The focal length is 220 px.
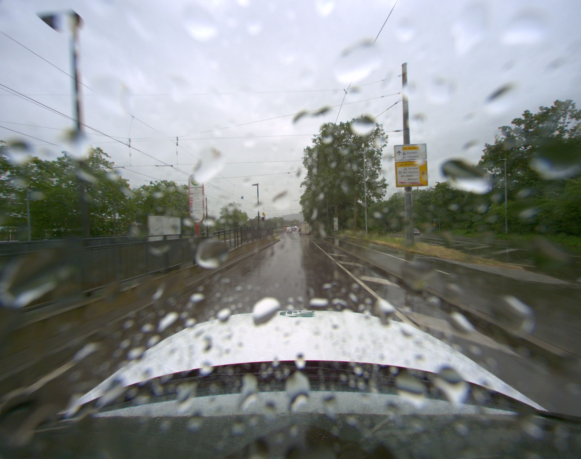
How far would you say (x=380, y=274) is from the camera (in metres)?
7.03

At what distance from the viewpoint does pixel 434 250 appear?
1270 centimetres

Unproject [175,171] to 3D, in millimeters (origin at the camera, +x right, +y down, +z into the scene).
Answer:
(-3935, -1859, 7188)

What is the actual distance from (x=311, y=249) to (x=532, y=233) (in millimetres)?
27424

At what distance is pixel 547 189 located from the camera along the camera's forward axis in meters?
23.0

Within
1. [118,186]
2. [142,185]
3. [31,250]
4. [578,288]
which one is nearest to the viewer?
[578,288]

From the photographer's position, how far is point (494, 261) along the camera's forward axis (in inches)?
353

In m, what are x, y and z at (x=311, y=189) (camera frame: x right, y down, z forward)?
(4.07, -9.51, 53.50)

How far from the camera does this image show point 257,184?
1853 cm

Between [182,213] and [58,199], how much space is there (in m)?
23.9

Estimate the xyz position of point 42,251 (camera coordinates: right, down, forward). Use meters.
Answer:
(-14.91, 1.36, 12.83)

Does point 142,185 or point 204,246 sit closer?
point 204,246

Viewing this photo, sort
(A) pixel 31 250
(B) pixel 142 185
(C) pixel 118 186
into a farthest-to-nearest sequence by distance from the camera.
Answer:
(B) pixel 142 185 > (C) pixel 118 186 > (A) pixel 31 250

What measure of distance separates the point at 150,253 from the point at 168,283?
0.88m

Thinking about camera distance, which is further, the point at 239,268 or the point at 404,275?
the point at 239,268

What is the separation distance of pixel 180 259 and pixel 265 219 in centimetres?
2350

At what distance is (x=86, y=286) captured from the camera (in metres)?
3.48

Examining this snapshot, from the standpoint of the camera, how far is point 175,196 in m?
50.8

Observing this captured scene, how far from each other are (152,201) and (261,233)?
3443 centimetres

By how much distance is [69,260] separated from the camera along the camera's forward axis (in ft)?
38.3

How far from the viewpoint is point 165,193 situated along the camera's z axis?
137 feet

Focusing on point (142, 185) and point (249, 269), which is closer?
point (249, 269)

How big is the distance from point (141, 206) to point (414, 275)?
4693 centimetres
